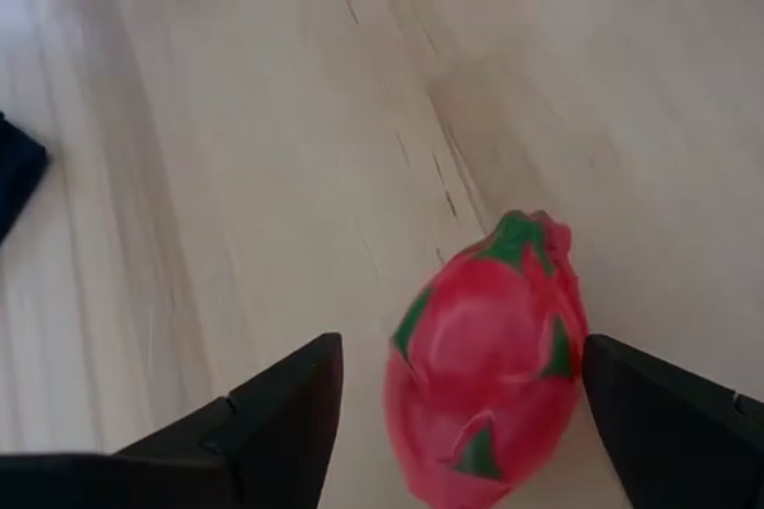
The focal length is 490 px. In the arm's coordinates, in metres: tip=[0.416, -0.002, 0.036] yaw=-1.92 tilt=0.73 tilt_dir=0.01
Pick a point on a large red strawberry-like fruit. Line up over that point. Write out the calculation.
Large red strawberry-like fruit: at (493, 331)
Spot straight below the gripper: (465, 359)
Error right in the picture ≈ 0.008 m
Error up in the picture ≈ 0.005 m
Picture right, in the arm's axes = (cos(yaw), sin(yaw)) = (cos(-1.92), sin(-1.92)) = (-0.342, -0.940)
Picture up, in the arm's axes = (-sin(yaw), cos(yaw)) = (0.940, -0.342)
Move = error right · picture right + error up · picture up = 0.008 · (-0.342, -0.940) + 0.005 · (0.940, -0.342) = (0.002, -0.009) m
Goal = tip + move = (0.416, -0.002) + (0.002, -0.009) = (0.418, -0.011) m
Length of the move = √(0.002² + (-0.009)²) = 0.009 m
Already lined up (within 0.02 m)? 0.009 < 0.02, so yes
